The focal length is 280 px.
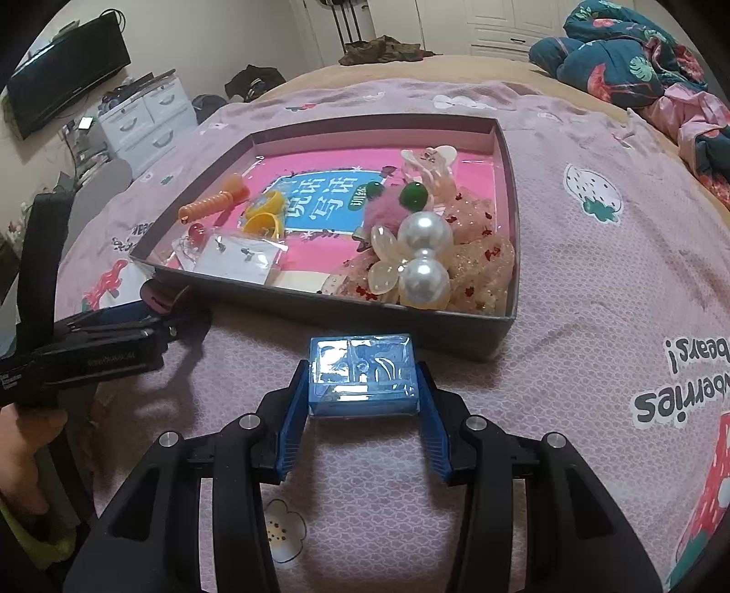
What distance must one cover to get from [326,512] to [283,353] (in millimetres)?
86

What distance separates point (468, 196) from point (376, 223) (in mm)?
62

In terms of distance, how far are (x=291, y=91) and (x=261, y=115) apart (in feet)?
1.30

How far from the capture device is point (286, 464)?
0.07 metres

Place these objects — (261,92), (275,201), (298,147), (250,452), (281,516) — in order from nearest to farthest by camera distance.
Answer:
(250,452), (281,516), (275,201), (298,147), (261,92)

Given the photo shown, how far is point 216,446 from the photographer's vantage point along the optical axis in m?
0.06

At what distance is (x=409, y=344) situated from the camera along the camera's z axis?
108 millimetres

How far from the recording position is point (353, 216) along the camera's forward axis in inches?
7.96

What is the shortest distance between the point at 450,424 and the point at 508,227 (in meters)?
0.11

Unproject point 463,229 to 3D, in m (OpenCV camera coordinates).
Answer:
(0.051, -0.036, 0.133)

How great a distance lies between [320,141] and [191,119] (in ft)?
4.88

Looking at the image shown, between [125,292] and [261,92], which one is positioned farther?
[261,92]

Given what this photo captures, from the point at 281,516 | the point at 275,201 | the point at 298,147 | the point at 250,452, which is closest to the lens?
the point at 250,452

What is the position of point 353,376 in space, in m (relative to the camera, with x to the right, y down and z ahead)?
(-0.003, 0.028, 0.100)

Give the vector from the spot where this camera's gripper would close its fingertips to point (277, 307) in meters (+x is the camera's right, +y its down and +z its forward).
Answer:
(-0.046, -0.032, 0.014)

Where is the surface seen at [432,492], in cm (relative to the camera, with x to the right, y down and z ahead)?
(2.8, 7.8, 9.2)

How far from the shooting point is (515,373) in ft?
0.38

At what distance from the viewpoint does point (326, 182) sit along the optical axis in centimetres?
23.7

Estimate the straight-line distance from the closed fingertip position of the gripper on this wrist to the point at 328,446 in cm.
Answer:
3.7

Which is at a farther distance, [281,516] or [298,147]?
[298,147]

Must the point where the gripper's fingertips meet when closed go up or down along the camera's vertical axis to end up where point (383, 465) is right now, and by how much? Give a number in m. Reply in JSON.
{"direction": "down", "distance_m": 0.034}

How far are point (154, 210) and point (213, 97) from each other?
5.388ft

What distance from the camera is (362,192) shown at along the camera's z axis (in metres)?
0.21

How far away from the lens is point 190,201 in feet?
0.82

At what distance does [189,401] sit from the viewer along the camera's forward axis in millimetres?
135

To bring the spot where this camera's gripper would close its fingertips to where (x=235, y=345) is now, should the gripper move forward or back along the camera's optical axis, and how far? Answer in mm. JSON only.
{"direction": "forward", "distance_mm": 27}

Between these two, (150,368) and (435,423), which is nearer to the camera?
(435,423)
